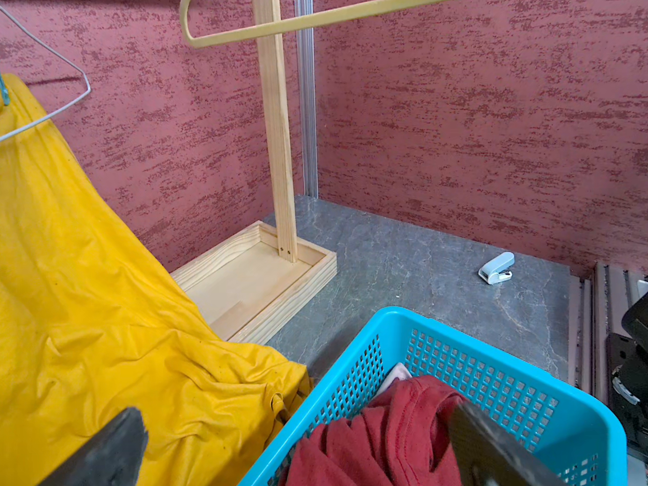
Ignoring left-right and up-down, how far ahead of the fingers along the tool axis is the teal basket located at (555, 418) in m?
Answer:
Estimated 0.167 metres.
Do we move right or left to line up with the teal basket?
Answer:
Right, judging by the image.
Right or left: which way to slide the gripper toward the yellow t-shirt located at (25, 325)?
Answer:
My answer: left.
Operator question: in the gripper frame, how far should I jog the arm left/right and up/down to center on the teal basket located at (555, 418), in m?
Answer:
The alignment correction needed for the teal basket located at (555, 418) in the gripper's own frame is 0.287 metres to the right and 0.234 metres down.
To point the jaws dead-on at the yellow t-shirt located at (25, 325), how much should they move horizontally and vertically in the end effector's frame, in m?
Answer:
It's 0.265 metres to the left and 0.117 metres down in the gripper's frame.
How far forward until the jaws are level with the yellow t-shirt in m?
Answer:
About 0.177 metres, forward only.
